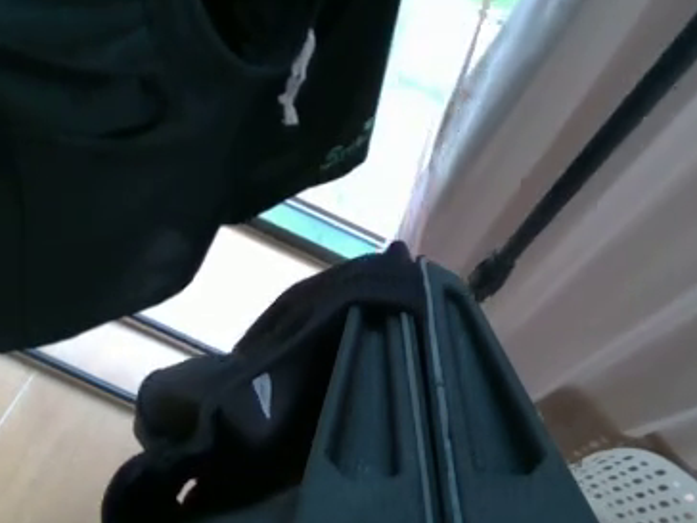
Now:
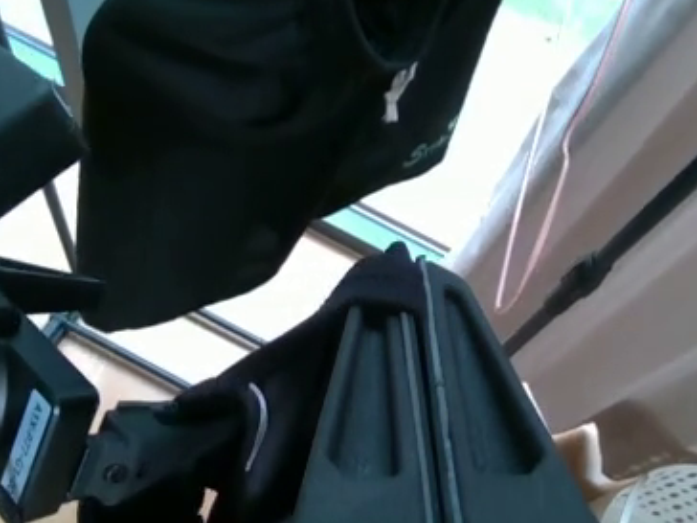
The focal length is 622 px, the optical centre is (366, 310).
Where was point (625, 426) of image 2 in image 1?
[566, 412]
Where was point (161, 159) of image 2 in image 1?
[21, 174]
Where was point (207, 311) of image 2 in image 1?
[141, 314]
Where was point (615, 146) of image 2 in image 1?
[527, 138]
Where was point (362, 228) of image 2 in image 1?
[299, 224]
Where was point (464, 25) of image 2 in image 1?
[357, 21]
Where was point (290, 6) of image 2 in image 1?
[135, 10]
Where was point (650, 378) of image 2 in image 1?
[582, 365]
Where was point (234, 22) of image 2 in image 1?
[74, 28]
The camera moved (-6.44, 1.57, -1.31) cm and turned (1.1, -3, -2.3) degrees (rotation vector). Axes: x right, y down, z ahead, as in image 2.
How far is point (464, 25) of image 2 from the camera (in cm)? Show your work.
Match in image 1: (357, 21)
Lens distortion: small
Without the rotation = (357, 21) rotated by (-1.1, 3, 2.3) degrees = (401, 36)
Parallax in x = 401 - 464 = -63 px
Pixels from centre = 401 - 366 = 35 px
Depth = (focal length · move right - pixels from centre · move ahead) / parallax = (622 · (-6.44) - 35 · (-1.31)) / (-63) = (-4005.68 - (-45.85)) / (-63) = -3959.83 / (-63) = 62.9 cm
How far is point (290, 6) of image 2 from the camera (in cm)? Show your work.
Match in image 1: (135, 10)
Lens distortion: small
Without the rotation = (135, 10) rotated by (-1.1, 3, 2.3) degrees = (185, 21)
Parallax in x = 185 - 290 = -105 px
Pixels from centre = 185 - 366 = -181 px
Depth = (focal length · move right - pixels from centre · move ahead) / parallax = (622 · (-6.44) - (-181) · (-1.31)) / (-105) = (-4005.68 - 237.11) / (-105) = -4242.79 / (-105) = 40.4 cm
